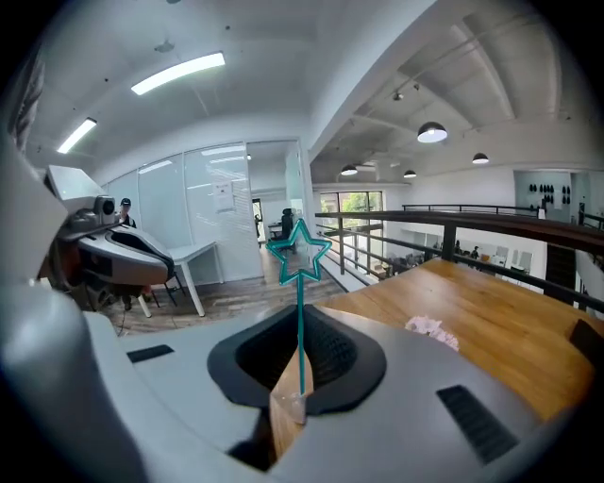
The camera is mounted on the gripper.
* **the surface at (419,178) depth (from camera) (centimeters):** 405.5
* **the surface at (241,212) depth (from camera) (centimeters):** 199.3
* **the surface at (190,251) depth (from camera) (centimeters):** 142.2
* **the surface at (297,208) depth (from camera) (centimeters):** 245.1
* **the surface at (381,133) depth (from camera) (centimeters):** 296.5
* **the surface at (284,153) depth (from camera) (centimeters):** 236.6
